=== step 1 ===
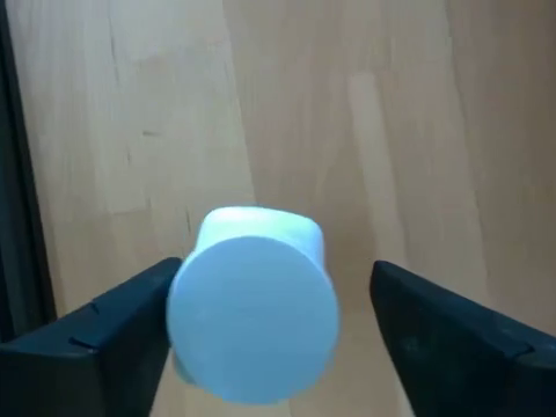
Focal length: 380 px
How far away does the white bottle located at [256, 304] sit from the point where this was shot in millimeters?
78
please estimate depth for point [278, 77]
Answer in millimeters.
165
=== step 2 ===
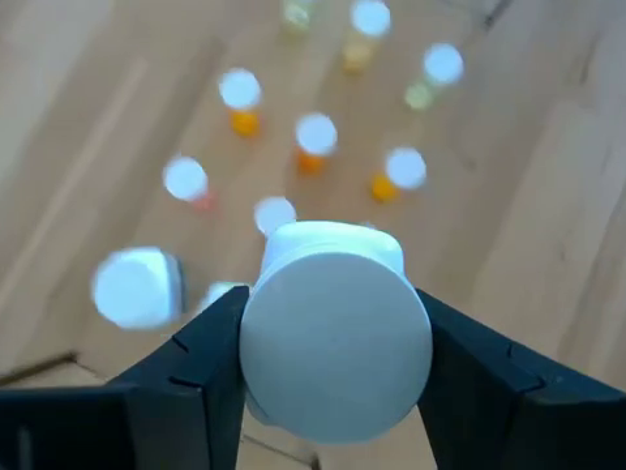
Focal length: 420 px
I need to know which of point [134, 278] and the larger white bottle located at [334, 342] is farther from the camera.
point [134, 278]
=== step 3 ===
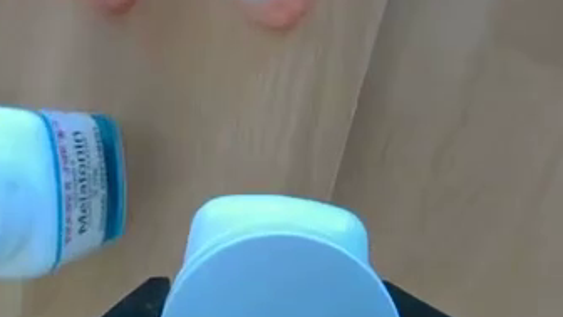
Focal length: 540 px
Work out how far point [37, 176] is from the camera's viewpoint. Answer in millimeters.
144
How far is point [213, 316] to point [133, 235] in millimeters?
136
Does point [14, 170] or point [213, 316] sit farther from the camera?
point [14, 170]
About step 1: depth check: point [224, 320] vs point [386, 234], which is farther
point [386, 234]
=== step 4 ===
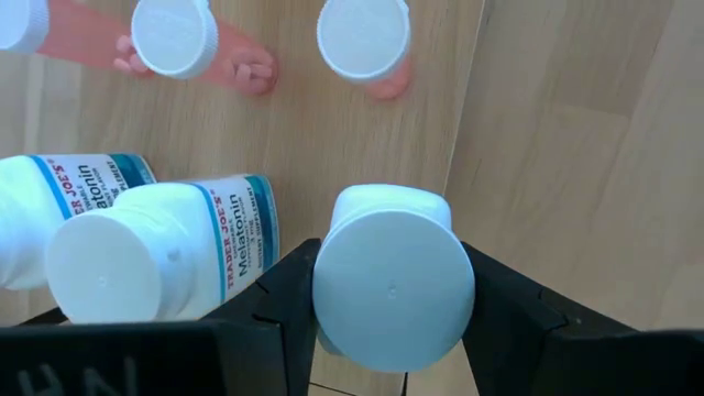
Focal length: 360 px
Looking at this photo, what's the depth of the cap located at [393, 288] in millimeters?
79
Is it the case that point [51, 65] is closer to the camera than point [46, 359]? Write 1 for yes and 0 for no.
0
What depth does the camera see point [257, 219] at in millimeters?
153
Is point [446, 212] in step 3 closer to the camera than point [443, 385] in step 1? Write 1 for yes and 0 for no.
0
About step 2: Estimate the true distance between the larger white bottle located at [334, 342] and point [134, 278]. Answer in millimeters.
194
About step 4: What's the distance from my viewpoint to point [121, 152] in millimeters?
189
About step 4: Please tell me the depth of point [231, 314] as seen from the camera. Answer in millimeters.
64
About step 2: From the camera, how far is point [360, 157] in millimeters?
355
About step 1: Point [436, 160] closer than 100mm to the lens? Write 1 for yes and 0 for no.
0
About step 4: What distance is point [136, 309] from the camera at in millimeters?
102
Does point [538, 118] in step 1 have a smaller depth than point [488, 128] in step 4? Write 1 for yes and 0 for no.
1
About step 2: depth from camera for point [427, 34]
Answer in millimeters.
375
